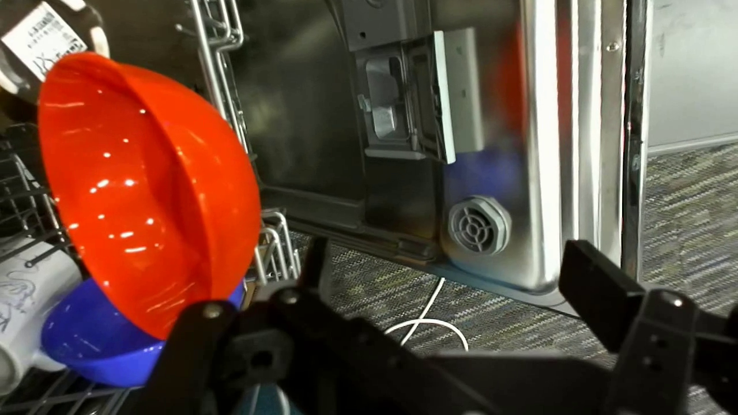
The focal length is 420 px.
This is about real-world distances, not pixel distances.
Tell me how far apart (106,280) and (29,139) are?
179mm

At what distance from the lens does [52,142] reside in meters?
0.209

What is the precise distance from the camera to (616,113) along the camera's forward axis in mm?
294

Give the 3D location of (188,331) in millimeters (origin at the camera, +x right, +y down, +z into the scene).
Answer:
(-41, 29, 97)

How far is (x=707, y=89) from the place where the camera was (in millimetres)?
1038

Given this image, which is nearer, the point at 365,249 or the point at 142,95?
the point at 142,95

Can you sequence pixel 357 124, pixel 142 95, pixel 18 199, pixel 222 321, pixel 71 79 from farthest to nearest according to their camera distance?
pixel 357 124 → pixel 18 199 → pixel 71 79 → pixel 142 95 → pixel 222 321

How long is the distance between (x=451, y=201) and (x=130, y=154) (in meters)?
0.247

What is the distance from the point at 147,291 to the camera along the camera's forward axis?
213mm

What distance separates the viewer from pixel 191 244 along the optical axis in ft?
0.716

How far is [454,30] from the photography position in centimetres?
32.5

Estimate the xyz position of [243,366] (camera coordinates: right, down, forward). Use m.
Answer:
(-0.033, 0.042, 0.110)

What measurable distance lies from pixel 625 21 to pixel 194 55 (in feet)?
0.958

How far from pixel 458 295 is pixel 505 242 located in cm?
82.2

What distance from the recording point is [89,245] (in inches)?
8.59

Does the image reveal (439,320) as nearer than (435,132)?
No

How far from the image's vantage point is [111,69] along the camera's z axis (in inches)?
6.83
